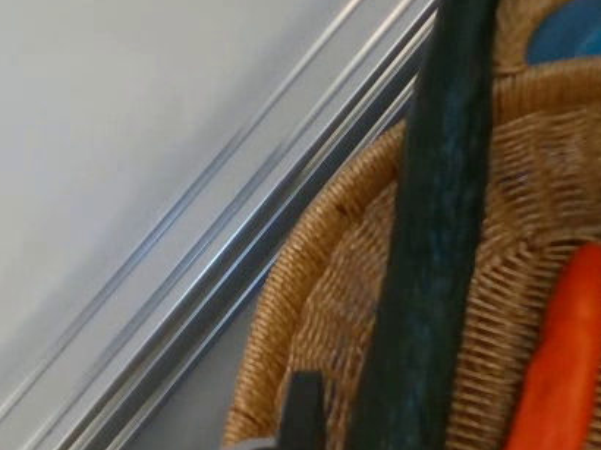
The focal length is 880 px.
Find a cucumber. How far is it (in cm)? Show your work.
Pixel: (396, 439)
Edges: (396, 194), (483, 209)
Apparent span = √((483 - 396)² + (209 - 194)²) = 88 px
Physical span ≈ 3.4 cm
Depth = focal length × physical span / apparent span = 880 × 3.4 / 88 = 34.0 cm
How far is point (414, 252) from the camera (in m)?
0.339
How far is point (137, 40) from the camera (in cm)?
47.8
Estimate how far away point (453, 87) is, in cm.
34.1
